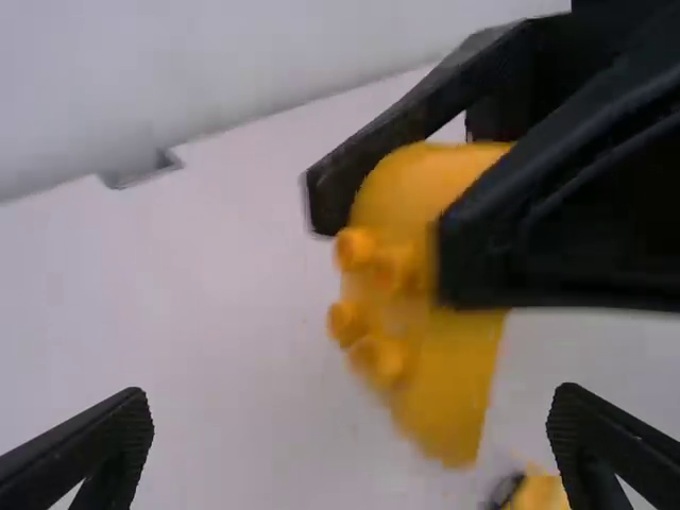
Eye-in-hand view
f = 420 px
The alignment correction needed for the studded yellow block at (457, 362) in the gripper's own frame is 0.02 m right and 0.02 m up.
